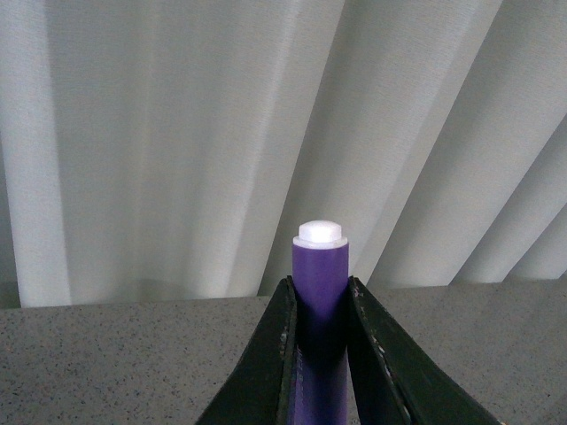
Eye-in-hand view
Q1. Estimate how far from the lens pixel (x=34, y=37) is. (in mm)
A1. 211

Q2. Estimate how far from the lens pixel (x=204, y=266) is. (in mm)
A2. 398

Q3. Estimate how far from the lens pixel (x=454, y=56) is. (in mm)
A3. 309

